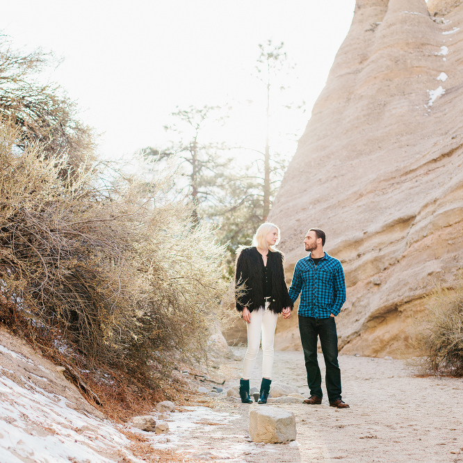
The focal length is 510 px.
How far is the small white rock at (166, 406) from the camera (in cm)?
521.1
